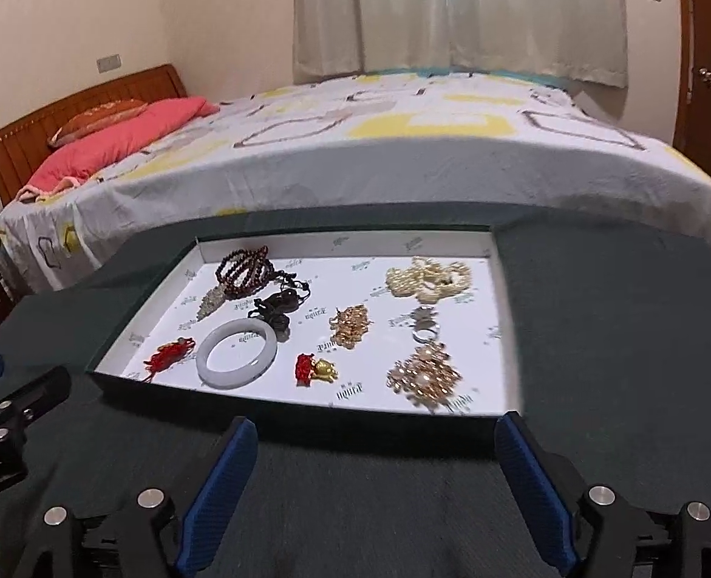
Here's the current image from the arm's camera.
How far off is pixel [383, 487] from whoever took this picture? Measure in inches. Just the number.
7.2
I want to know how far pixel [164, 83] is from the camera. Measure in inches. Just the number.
70.7
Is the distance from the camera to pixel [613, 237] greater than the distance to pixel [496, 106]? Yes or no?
no
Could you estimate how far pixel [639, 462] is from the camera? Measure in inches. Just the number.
6.2
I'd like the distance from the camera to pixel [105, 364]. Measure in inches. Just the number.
10.6
